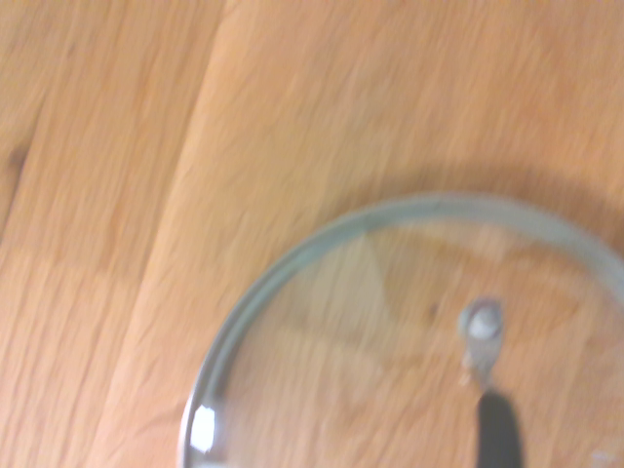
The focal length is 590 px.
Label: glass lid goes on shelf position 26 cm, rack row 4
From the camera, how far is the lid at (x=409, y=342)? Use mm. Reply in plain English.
211 mm.

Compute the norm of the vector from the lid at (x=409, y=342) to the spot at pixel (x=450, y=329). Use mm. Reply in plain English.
My estimate is 15 mm.

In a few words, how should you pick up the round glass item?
Gently, by its dark handle.

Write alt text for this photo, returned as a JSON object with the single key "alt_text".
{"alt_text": "Blurry close-up of a round glass lid with a dark handle on a wooden surface"}

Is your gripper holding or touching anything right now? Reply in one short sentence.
No gripper fingers are clearly visible, so I can't tell whether I'm holding or touching anything.

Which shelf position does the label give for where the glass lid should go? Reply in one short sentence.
The label says the glass lid goes at shelf position 26 cm.

